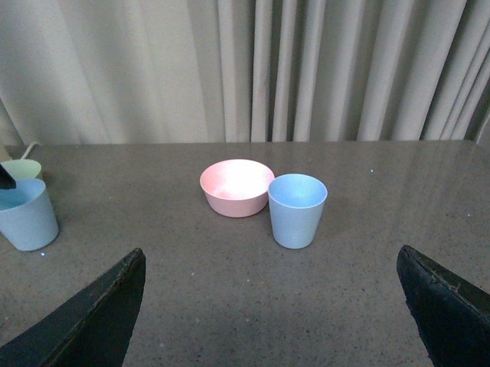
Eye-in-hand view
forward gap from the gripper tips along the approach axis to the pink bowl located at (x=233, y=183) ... 16 inches.
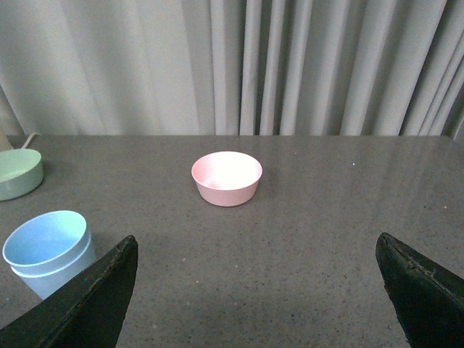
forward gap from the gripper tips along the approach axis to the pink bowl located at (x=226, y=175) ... 16 inches.
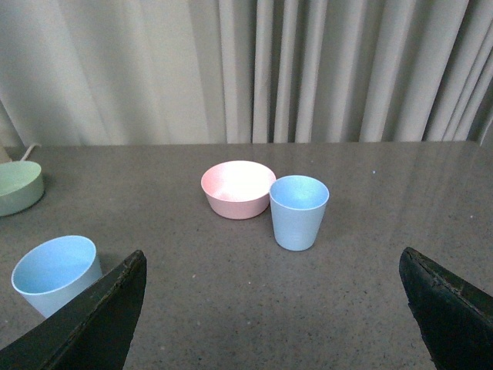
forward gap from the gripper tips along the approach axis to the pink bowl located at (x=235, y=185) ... 16 inches.
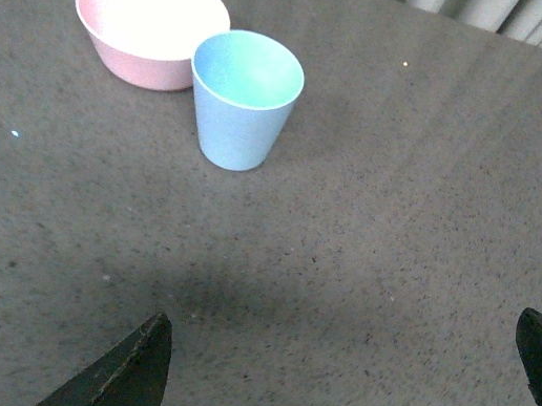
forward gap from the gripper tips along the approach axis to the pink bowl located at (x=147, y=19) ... 14 inches.
